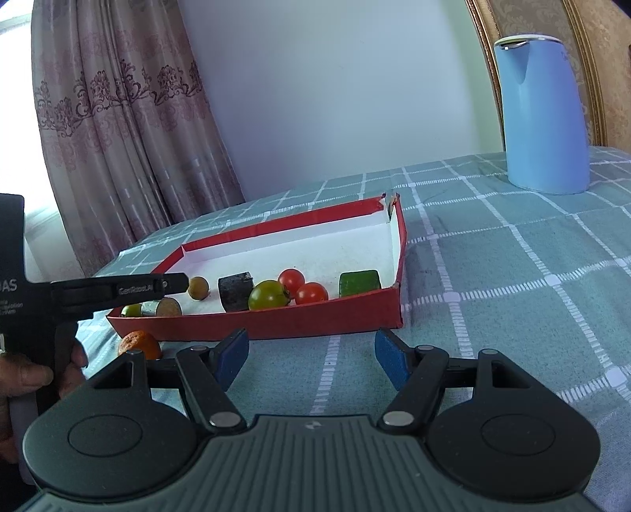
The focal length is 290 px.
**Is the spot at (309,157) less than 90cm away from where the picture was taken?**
No

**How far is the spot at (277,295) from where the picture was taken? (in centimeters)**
23.4cm

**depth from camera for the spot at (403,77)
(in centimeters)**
85.0cm

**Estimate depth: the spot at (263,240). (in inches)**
15.3in

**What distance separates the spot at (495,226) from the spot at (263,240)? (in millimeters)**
286mm

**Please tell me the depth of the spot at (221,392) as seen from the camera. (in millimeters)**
67mm

